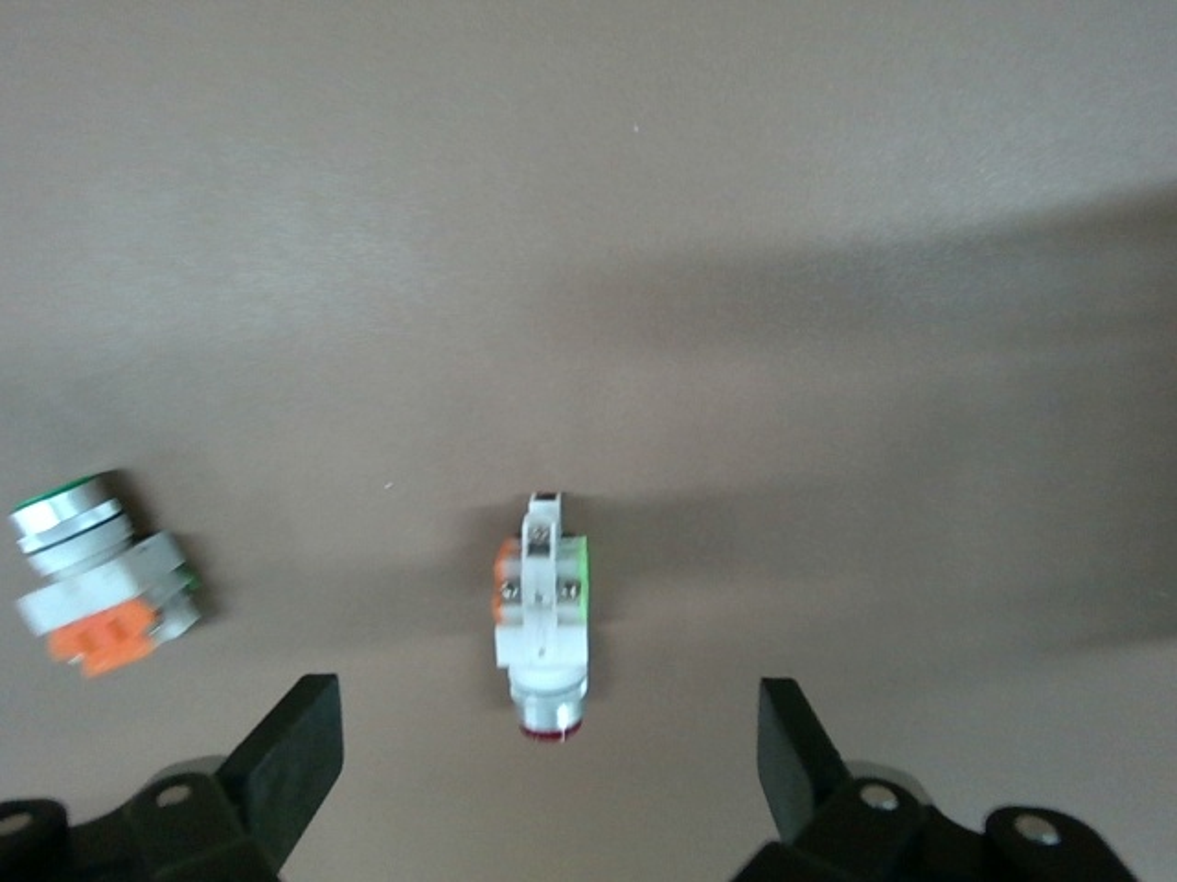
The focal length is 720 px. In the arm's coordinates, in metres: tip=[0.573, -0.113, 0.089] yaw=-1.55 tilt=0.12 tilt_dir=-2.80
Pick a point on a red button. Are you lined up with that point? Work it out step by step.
Red button: pixel (543, 620)
Spot straight below the gripper: (554, 604)
Offset right in the picture: about -0.003 m
Offset up in the picture: about -0.005 m
Picture right, in the arm's axes = (cos(yaw), sin(yaw)) = (cos(-1.55), sin(-1.55)) = (0.021, -1.000)
Picture up, in the arm's axes = (-sin(yaw), cos(yaw)) = (1.000, 0.021)
Move = offset right * picture right + offset up * picture up = -0.003 * (0.021, -1.000) + (-0.005) * (1.000, 0.021) = (-0.005, 0.003) m
Goal = tip + move = (0.573, -0.113) + (-0.005, 0.003) = (0.568, -0.110) m
Distance to move = sqrt((-0.005)^2 + 0.003^2) = 0.006 m
Lined up (within 0.02 m)? 0.006 < 0.02, so yes
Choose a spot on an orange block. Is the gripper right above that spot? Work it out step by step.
Orange block: pixel (109, 634)
Spot straight below the gripper: (554, 604)
Offset right in the picture: about -0.149 m
Offset up in the picture: about -0.011 m
Picture right, in the arm's axes = (cos(yaw), sin(yaw)) = (cos(-1.55), sin(-1.55)) = (0.021, -1.000)
Picture up, in the arm's axes = (-sin(yaw), cos(yaw)) = (1.000, 0.021)
Move = offset right * picture right + offset up * picture up = -0.149 * (0.021, -1.000) + (-0.011) * (1.000, 0.021) = (-0.014, 0.149) m
Goal = tip + move = (0.573, -0.113) + (-0.014, 0.149) = (0.559, 0.036) m
Distance to move = sqrt((-0.014)^2 + 0.149^2) = 0.150 m
Lined up (within 0.02 m)? 0.150 >= 0.02, so no
